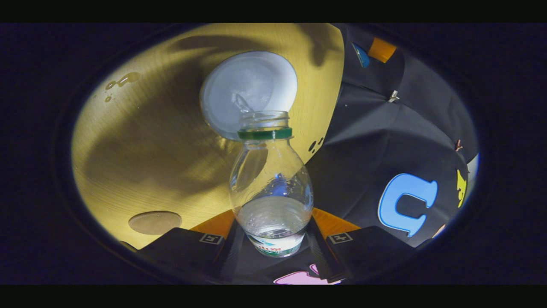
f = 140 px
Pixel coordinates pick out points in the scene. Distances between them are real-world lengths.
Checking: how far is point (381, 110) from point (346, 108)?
6.6 inches.
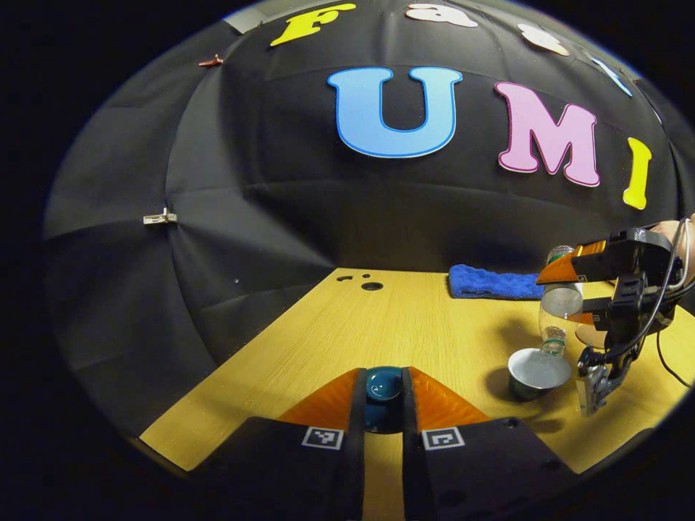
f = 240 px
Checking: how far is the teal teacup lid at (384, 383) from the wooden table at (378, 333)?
9.7 inches.
